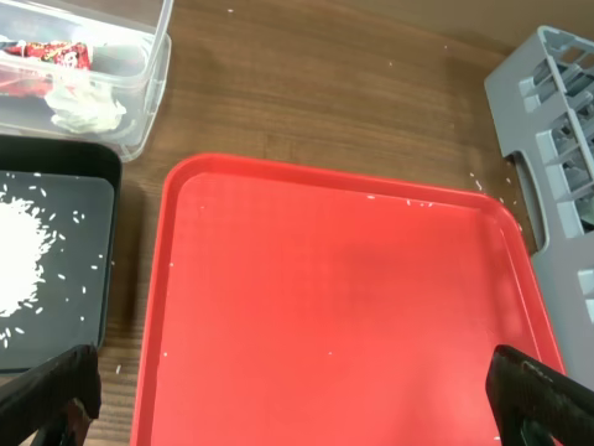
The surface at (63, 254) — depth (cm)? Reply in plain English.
The surface at (63, 254) appears at a camera distance of 33.0 cm.
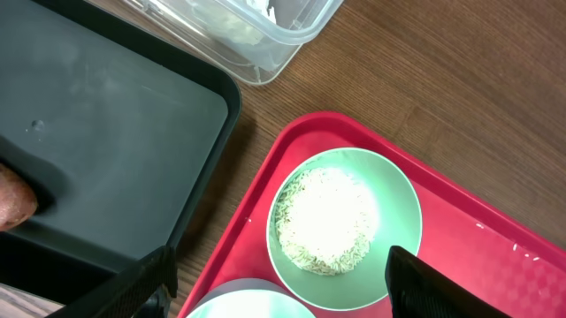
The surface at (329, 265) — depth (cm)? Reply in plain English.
The surface at (329, 265) appears at a camera distance of 24.2 cm.
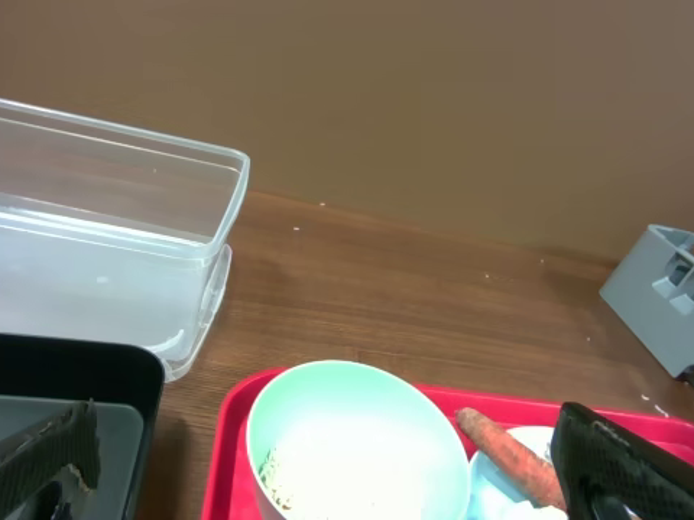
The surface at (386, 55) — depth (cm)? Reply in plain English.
The surface at (386, 55) appears at a camera distance of 54.1 cm.
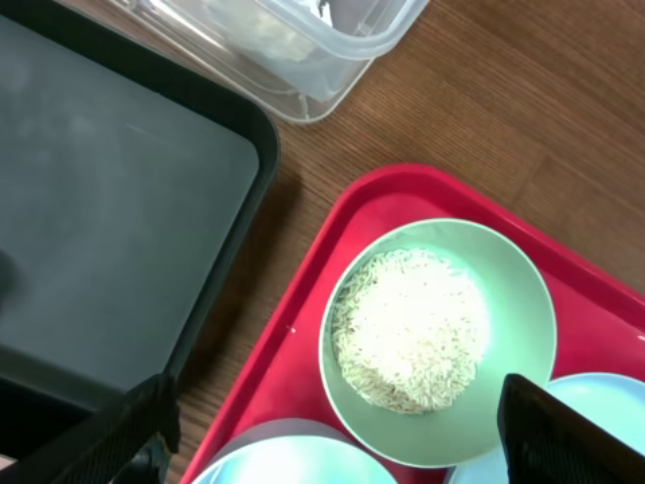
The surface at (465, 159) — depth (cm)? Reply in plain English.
The surface at (465, 159) appears at a camera distance of 25.8 cm.
